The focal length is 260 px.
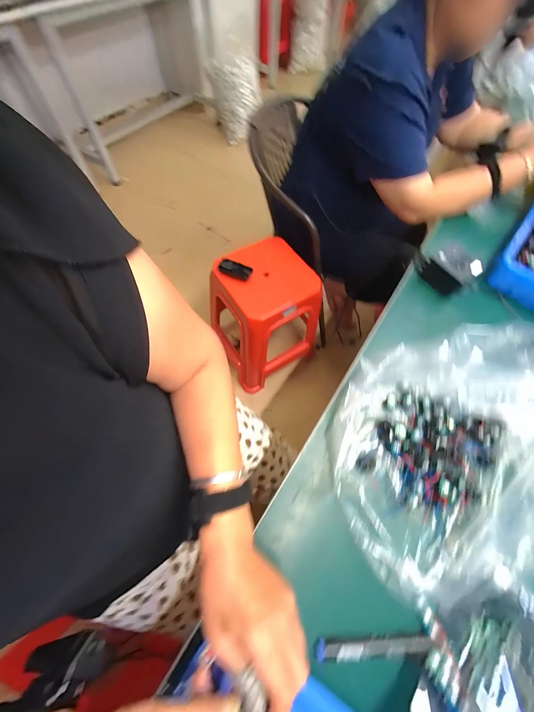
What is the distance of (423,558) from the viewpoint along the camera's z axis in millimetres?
320

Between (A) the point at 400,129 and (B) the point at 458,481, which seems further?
(A) the point at 400,129

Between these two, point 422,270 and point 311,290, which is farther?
point 311,290

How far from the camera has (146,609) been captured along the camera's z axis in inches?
16.71

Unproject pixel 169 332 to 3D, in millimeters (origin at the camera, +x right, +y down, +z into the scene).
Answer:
(-101, -24, 272)

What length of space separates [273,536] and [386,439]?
0.670 feet

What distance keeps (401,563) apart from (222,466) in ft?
0.83

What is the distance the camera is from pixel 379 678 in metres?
0.27

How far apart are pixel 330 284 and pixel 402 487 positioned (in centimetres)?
100.5

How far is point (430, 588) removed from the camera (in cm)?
30.7

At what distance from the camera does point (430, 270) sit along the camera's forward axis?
0.53m

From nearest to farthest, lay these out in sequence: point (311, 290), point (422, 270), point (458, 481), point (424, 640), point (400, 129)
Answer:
point (424, 640) < point (458, 481) < point (422, 270) < point (400, 129) < point (311, 290)

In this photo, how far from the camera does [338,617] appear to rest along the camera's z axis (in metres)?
0.31

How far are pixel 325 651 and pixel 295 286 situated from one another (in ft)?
2.72

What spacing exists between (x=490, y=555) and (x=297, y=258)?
85.9 centimetres

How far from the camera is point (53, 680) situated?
8.86 inches

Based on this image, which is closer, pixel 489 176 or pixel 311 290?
pixel 489 176

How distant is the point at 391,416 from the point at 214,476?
11.07 inches

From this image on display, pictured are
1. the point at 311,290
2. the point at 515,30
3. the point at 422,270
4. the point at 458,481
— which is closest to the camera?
the point at 458,481

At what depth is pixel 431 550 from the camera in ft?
1.06

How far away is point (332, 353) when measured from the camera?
1310 millimetres

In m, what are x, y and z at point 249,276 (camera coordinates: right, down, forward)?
(-0.059, -0.264, 0.880)

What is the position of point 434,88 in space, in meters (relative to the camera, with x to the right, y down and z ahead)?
(0.450, -0.720, 0.709)
